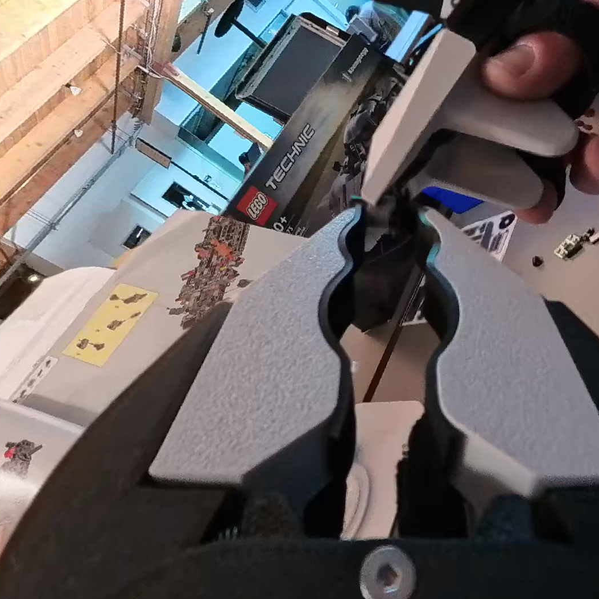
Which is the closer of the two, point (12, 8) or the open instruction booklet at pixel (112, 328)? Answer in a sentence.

Of point (12, 8) and the open instruction booklet at pixel (112, 328), nearest the camera position is the open instruction booklet at pixel (112, 328).

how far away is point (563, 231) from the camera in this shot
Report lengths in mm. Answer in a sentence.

The z-distance from the camera to point (563, 231) is 398 mm.

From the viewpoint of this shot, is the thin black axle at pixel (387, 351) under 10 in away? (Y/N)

N.

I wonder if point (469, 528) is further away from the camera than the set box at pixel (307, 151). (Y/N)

N.

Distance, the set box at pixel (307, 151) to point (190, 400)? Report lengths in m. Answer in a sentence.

The estimated distance from point (190, 400) to the set box at pixel (307, 151) is 0.586 m.

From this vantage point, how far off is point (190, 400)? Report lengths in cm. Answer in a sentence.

The range from the camera to point (190, 400) is 8.0 cm.

